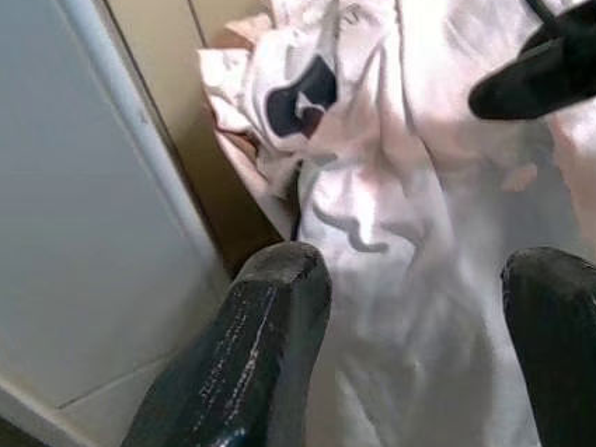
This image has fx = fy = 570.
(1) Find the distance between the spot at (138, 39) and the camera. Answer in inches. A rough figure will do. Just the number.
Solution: 18
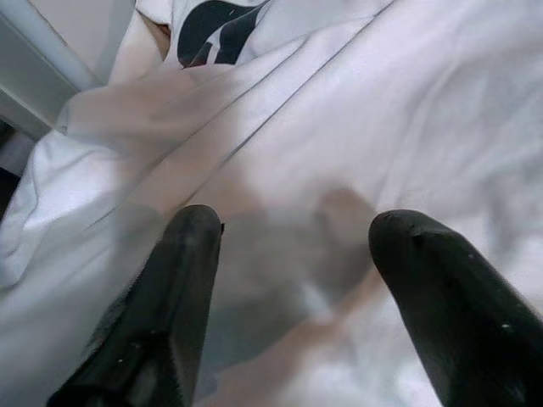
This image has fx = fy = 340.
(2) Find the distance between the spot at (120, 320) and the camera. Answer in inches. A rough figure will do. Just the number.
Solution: 2
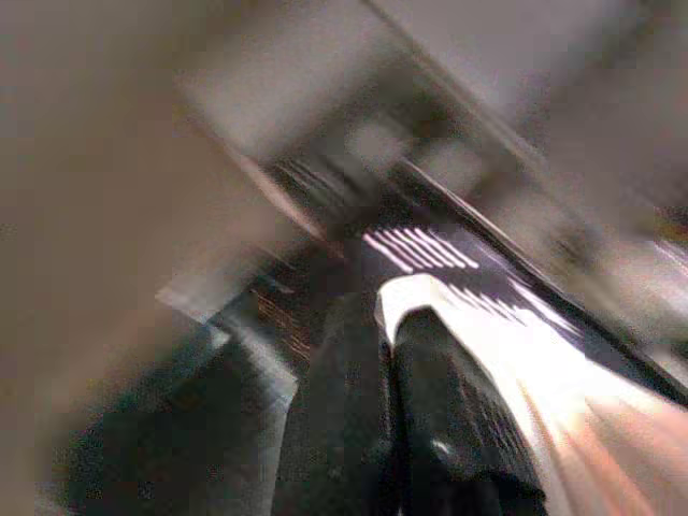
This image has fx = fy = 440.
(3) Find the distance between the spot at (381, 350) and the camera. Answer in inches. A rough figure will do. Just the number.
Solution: 3
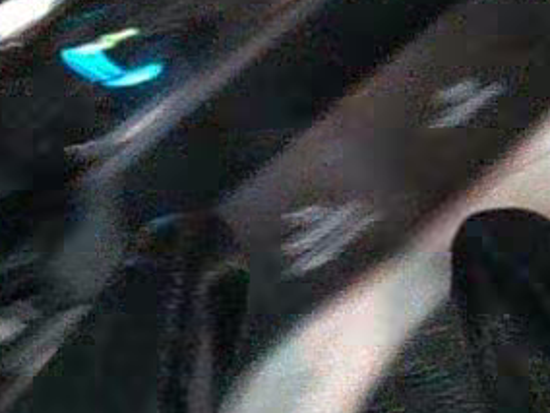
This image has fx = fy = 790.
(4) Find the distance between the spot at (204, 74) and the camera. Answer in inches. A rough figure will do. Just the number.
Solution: 13
